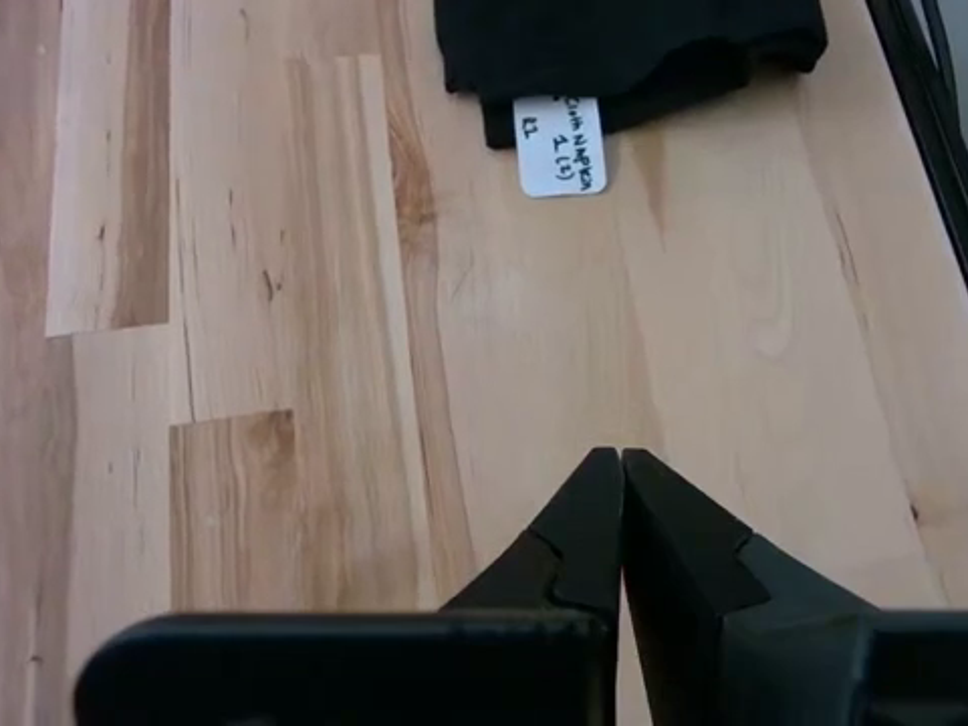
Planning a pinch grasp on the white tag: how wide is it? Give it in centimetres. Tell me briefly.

Width-wise, the white tag comes in at 3.5 cm.

